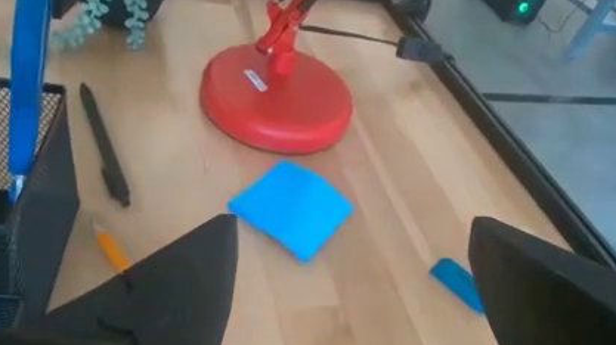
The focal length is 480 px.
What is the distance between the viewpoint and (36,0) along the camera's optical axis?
21.3cm

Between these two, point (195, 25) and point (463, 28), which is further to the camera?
point (463, 28)

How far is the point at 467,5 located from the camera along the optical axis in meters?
3.422

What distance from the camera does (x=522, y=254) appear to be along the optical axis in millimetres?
85

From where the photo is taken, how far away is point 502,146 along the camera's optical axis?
1.693ft

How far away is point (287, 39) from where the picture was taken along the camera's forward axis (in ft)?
1.456

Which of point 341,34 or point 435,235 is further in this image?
point 341,34

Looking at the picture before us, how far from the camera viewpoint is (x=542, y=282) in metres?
0.078

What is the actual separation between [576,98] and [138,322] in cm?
319.6

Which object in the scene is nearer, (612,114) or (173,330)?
(173,330)

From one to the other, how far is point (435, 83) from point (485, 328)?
0.336m

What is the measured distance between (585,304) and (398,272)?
0.308 m

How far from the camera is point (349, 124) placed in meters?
0.470

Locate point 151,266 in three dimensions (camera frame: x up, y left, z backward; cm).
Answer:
(-1.6, 2.7, -8.2)

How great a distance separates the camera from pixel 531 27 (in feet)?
11.226

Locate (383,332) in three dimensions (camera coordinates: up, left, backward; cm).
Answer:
(-10.9, -5.1, -32.8)

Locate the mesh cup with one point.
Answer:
(0,155)

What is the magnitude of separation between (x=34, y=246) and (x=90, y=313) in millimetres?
219
